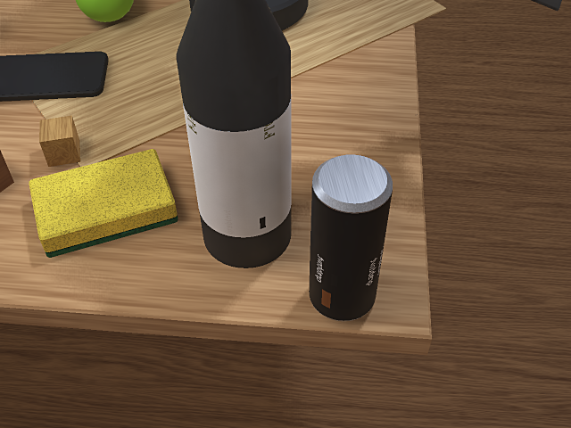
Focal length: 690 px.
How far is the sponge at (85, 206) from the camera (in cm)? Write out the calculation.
Actual span ≈ 11.3 cm
Opposite edges: (36, 220), (168, 183)
Span in pixels = sqrt((168 - 36)^2 + (220 - 183)^2) = 137 px
Depth = focal length * actual span / span in pixels = 690 * 11.3 / 137 = 56.9 cm
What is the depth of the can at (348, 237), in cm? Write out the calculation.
Actual span ≈ 5.0 cm
Opposite edges: (311, 235), (384, 239)
Span in pixels = sqrt((384 - 311)^2 + (239 - 235)^2) = 73 px
Depth = focal length * actual span / span in pixels = 690 * 5.0 / 73 = 47.3 cm
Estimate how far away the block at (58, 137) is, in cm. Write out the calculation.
Actual span ≈ 4.4 cm
Opposite edges: (55, 117), (63, 164)
Span in pixels = sqrt((63 - 55)^2 + (164 - 117)^2) = 48 px
Depth = focal length * actual span / span in pixels = 690 * 4.4 / 48 = 63.3 cm
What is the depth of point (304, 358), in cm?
156.0
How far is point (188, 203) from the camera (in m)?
0.623
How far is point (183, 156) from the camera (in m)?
0.664
